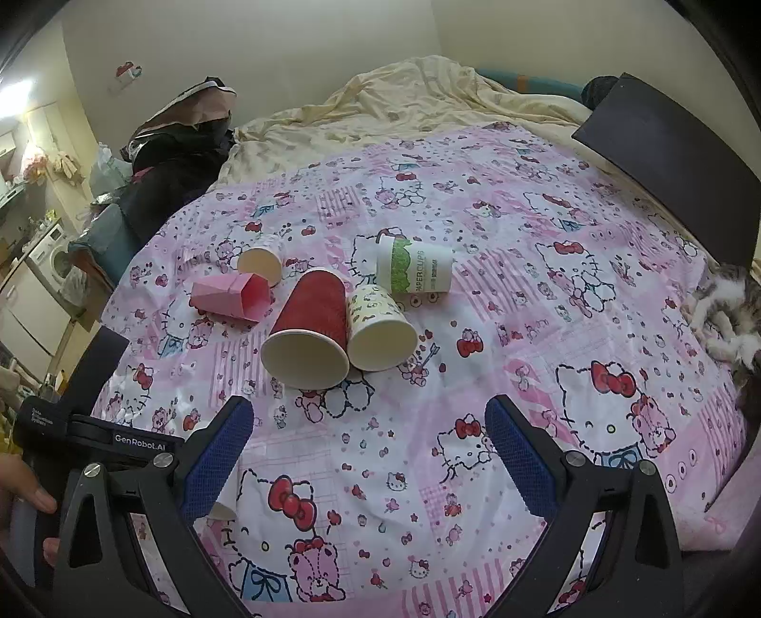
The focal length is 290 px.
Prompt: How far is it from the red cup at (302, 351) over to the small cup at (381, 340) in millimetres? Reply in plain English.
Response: Around 73 mm, point to point.

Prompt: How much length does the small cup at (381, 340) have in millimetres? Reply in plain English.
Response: 84 mm or so.

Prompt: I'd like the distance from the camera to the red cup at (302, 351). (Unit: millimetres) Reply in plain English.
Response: Its depth is about 259 mm.

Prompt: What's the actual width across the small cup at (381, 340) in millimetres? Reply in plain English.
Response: It's about 60 mm across.

